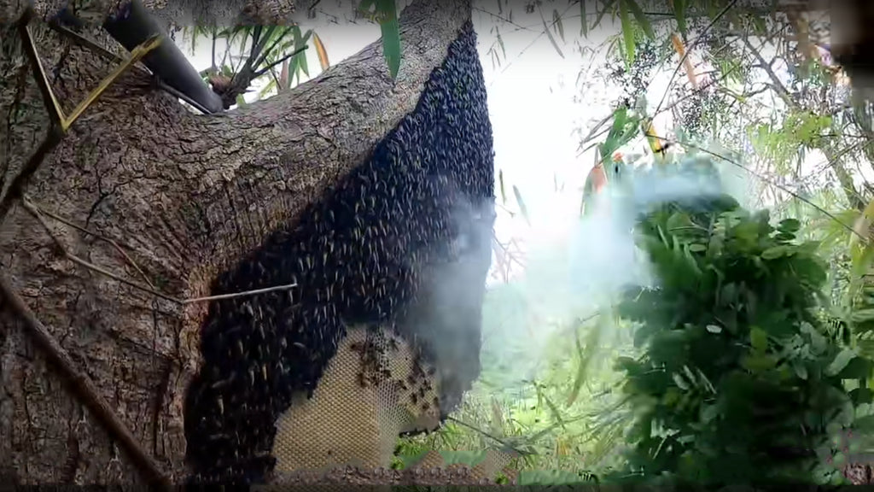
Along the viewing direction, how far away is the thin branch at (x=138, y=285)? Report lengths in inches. 37 inches
